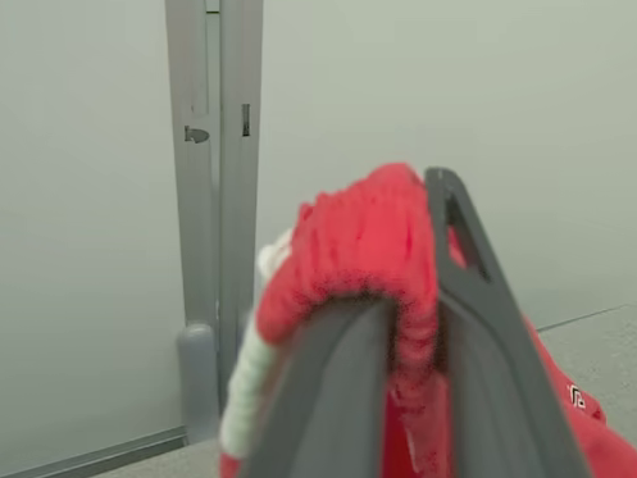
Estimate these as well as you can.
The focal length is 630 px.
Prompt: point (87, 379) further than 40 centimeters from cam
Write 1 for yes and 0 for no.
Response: 1

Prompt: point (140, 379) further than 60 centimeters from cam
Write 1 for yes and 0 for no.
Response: 1

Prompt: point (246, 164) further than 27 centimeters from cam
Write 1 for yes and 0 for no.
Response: 1

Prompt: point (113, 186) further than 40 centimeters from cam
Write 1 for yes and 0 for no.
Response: 1

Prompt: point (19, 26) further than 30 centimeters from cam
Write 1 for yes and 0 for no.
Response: 1

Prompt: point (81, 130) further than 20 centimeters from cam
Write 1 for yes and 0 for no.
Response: 1

